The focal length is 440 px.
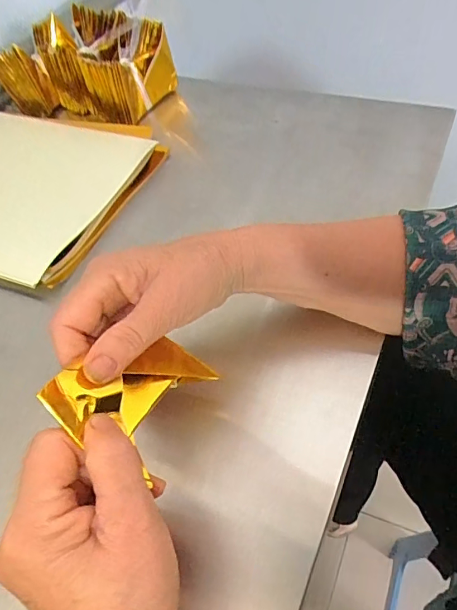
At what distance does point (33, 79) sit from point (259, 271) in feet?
1.46

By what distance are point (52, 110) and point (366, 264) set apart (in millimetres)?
499

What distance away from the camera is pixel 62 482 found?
0.680ft

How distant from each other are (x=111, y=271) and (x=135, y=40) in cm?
41.0

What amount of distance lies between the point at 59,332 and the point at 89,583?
12.9 centimetres

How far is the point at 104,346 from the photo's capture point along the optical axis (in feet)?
0.82

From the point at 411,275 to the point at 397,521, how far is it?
0.80 m

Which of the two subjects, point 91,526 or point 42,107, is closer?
point 91,526

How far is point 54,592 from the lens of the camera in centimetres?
18.7

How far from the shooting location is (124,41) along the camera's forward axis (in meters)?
0.56

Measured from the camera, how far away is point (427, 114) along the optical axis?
0.49 m

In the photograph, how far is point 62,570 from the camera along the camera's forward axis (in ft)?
0.61

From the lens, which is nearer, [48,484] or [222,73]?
[48,484]

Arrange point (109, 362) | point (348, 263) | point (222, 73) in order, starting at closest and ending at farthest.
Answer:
point (109, 362) → point (348, 263) → point (222, 73)

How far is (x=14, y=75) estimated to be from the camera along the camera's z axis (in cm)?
57.9

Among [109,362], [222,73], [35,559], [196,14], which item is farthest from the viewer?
[222,73]

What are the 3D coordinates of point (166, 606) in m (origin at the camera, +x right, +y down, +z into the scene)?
(-0.028, 0.136, 0.195)

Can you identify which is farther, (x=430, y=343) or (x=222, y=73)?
(x=222, y=73)

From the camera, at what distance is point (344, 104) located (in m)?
0.51

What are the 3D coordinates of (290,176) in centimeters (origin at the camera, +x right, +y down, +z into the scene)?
(6.7, -13.1, 46.9)

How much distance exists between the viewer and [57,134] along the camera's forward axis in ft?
1.89

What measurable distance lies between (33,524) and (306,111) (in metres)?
0.48

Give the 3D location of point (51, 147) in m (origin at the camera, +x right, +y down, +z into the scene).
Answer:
(-0.211, -0.188, 0.584)
